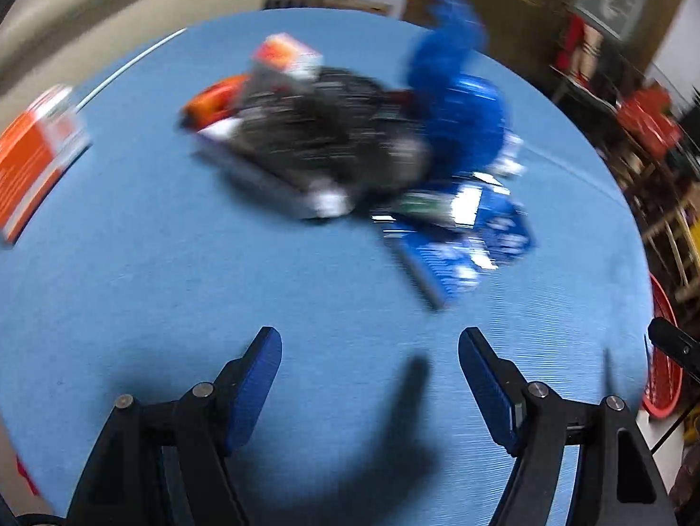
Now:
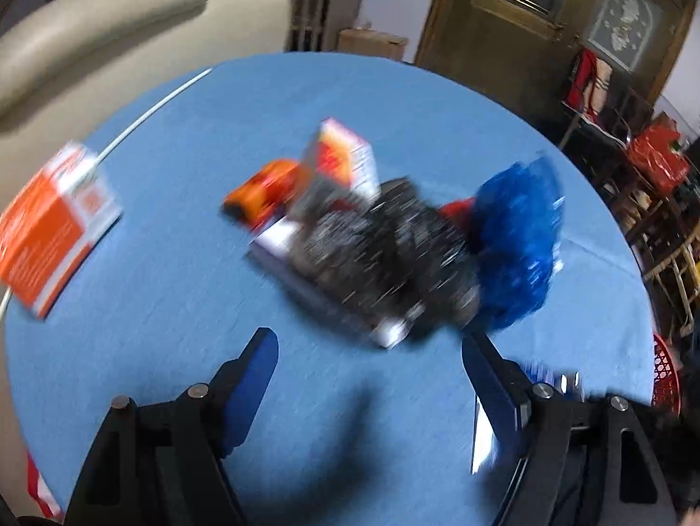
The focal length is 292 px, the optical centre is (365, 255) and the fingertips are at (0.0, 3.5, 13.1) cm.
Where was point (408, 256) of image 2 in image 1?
[340, 118]
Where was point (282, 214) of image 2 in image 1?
[230, 115]
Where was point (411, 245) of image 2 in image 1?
[341, 106]
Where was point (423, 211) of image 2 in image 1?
[356, 81]
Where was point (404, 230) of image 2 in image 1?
[334, 95]
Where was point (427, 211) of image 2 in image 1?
[359, 81]
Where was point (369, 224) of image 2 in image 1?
[301, 97]
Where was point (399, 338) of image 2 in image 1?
[338, 209]
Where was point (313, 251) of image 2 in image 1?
[247, 127]
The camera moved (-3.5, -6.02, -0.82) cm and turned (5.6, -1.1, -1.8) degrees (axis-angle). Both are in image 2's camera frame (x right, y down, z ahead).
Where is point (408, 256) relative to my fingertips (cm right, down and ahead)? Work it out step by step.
In image 1: (340, 118)
Lens distortion: too large to triangulate
Estimated depth ~ 16.0 cm
Right of the camera = (x - centre x) * depth / focal length = (408 - 365) * 16.0 / 292 = 2.4 cm
Down from the camera = (y - centre y) * depth / focal length = (256 - 255) * 16.0 / 292 = 0.1 cm
Offset = (right, down, depth) - fingertips = (2.4, 0.1, 16.0) - (0.0, 3.5, 13.1) = (2.4, -3.4, 2.9) cm
Between the fingers? no
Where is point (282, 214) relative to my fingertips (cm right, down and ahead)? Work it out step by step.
In image 1: (230, 115)
Lens distortion: too large to triangulate
Estimated depth ~ 21.4 cm
Right of the camera ~ -6.3 cm
Down from the camera ~ -3.1 cm
Offset = (right, down, depth) - fingertips = (-6.3, -3.1, 21.4) - (0.0, 3.5, 13.1) = (-6.3, -6.6, 8.3) cm
Between the fingers? no
